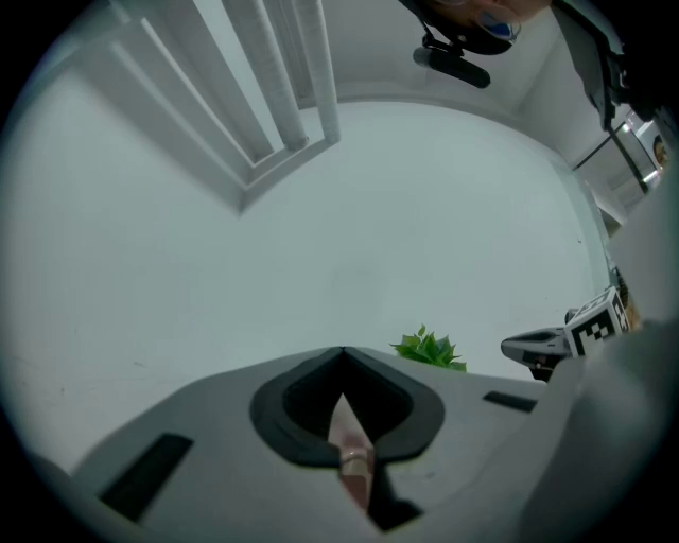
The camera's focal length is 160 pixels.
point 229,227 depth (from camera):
64.6 centimeters.
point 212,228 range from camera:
54.1 centimeters.
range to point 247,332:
58.5 centimeters.
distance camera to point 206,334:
47.5 centimeters.
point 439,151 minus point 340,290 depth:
8.9 centimeters.
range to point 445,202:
61.3 centimeters.
